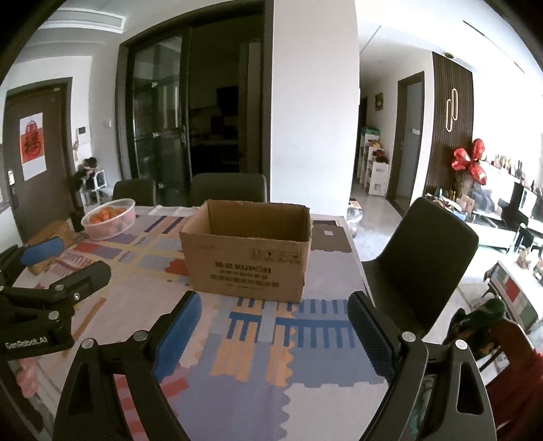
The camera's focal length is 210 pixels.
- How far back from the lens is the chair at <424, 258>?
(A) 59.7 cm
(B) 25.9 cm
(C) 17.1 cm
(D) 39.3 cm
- (A) 59.7 cm
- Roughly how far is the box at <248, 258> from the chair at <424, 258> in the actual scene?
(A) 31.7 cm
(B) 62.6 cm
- (B) 62.6 cm
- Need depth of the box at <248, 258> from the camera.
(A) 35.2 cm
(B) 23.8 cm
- (A) 35.2 cm
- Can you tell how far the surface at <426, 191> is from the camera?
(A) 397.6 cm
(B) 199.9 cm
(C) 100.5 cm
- (B) 199.9 cm
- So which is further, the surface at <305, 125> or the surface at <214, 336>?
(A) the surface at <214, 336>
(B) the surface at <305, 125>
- (B) the surface at <305, 125>
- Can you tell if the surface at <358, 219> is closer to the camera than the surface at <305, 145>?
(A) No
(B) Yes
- (A) No
